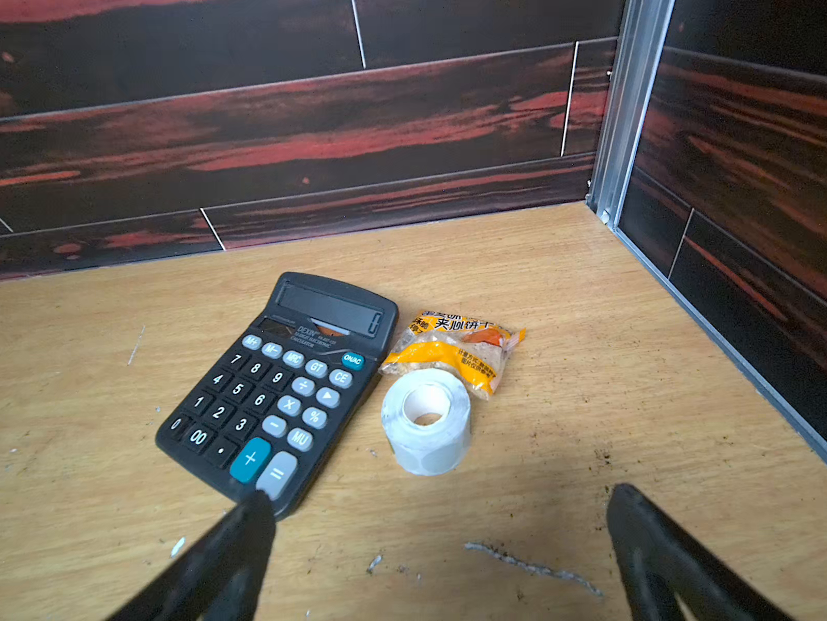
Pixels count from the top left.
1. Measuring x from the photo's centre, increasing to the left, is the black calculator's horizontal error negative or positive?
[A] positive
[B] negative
A
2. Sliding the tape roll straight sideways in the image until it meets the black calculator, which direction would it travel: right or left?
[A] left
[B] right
A
